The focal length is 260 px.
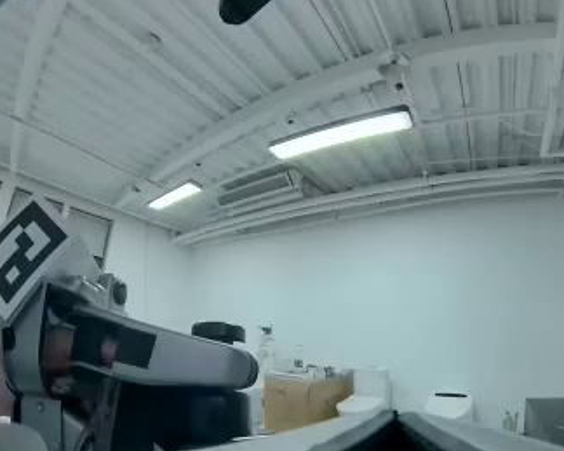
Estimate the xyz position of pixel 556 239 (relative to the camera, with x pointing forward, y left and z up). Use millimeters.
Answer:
(1618, -2557, -1)

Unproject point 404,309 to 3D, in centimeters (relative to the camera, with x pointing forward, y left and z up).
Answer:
(241.9, -123.0, -85.7)

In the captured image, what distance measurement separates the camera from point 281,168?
3201 millimetres

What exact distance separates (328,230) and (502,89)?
8.163 feet

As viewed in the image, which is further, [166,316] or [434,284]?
[166,316]

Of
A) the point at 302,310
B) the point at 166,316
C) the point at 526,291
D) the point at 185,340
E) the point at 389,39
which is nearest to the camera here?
the point at 185,340

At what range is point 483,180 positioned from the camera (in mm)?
2044

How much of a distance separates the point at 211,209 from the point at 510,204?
4.16 metres

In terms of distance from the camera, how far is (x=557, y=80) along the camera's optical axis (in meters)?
1.01

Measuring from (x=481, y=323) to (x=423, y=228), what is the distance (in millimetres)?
1205

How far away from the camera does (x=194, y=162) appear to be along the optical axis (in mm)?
3388

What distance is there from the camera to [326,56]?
1.88 metres

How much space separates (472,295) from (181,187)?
346.2cm

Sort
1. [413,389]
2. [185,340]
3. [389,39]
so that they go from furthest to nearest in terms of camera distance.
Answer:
[413,389] > [389,39] > [185,340]

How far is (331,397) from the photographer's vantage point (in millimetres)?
2174

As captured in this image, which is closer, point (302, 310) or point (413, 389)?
point (413, 389)

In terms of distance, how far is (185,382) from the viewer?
0.13 m

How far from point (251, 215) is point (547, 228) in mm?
3629

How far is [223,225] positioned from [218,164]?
1.15 meters

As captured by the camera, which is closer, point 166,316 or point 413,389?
point 413,389

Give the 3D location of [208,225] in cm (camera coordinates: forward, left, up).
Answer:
(458.5, 120.0, 1.4)

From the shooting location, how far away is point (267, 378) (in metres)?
2.36

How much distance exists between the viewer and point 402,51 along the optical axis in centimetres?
151.6
